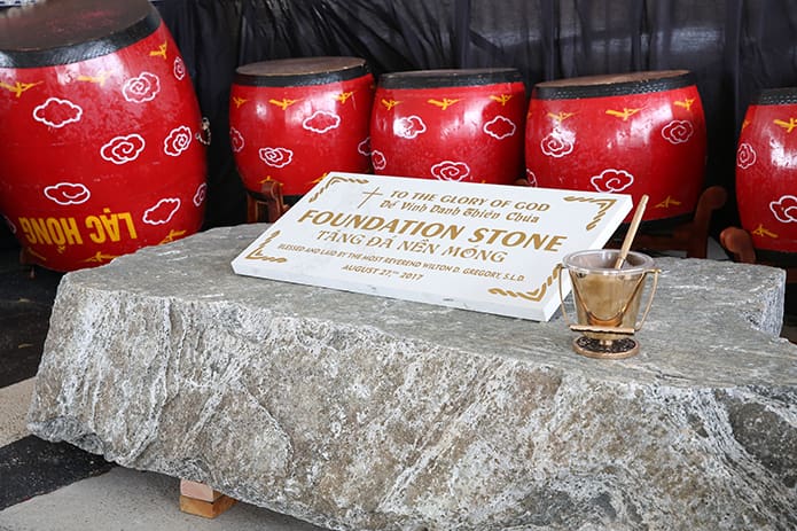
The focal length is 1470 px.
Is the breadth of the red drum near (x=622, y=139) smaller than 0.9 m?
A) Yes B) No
A) Yes
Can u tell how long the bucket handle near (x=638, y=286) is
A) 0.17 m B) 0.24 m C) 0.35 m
A) 0.17 m
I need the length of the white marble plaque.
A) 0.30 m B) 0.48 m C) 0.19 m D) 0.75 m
D) 0.75 m
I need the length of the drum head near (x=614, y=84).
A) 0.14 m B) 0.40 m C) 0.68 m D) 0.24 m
B) 0.40 m
